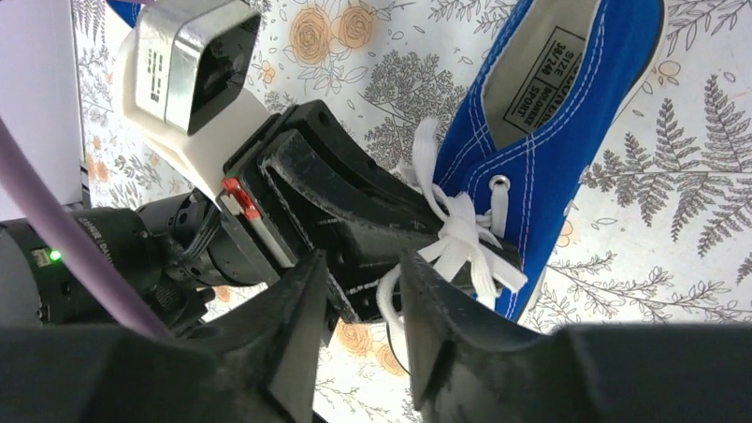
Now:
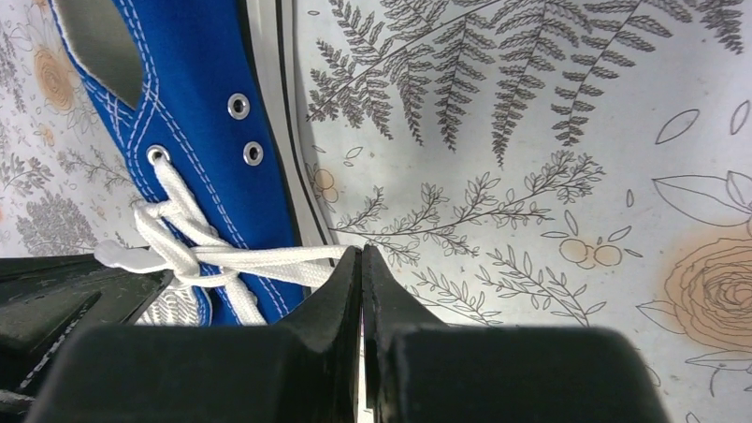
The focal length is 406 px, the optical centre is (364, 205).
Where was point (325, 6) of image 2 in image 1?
[653, 114]
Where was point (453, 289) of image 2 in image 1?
hidden
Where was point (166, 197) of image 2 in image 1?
[479, 211]
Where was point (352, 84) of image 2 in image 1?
[638, 175]
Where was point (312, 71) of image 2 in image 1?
[607, 151]
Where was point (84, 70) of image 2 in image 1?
[481, 102]
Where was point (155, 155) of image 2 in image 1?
[498, 182]
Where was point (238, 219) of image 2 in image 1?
[533, 250]
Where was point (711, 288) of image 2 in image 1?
out of view
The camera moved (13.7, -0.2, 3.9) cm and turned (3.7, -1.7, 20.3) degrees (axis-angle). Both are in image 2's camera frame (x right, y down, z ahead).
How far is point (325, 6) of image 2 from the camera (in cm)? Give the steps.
Match in image 1: (653, 114)
Lens distortion: small
Corrected for the turn = (653, 114) rotated by (-3.7, 1.7, -20.3) degrees = (620, 43)
Shift in x = 620 − 325 = 295 px
Pixels from centre = 620 − 364 = 256 px
Depth = (focal length × move right − pixels from centre × move ahead) ÷ shift = (406 × 13.7 − 256 × 3.9) ÷ 295 = (5562.2 − 998.4) ÷ 295 = 4563.8 ÷ 295 = 15.5 cm
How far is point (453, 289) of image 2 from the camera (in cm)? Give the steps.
Match in image 1: hidden, so can't triangulate
Estimated depth ≈ 17.4 cm
